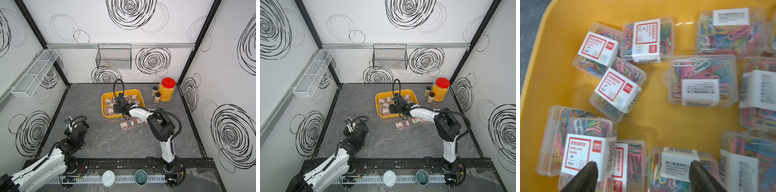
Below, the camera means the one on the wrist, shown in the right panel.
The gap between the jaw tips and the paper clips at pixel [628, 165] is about 5.0 centimetres.
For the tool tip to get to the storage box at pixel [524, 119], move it 12.4 centimetres left, 0.8 centimetres up and 4.4 centimetres forward.
